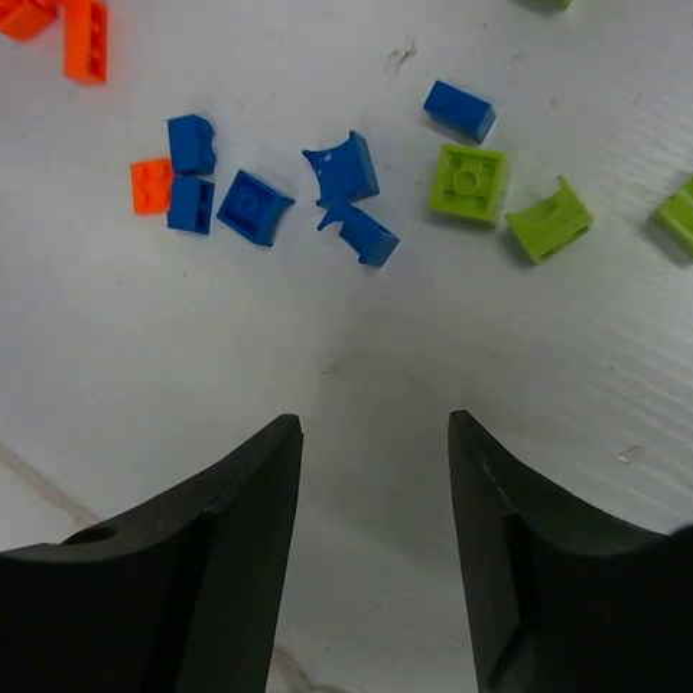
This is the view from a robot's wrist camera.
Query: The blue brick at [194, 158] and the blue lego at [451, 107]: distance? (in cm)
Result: ~7.7 cm.
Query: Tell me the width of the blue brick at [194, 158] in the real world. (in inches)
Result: ~0.5 in.
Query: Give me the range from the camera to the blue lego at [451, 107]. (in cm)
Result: ~14.2 cm.
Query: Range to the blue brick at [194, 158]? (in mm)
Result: ~167 mm.
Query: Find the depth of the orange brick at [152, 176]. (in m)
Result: ~0.177 m.
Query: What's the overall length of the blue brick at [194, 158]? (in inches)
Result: ~0.7 in.
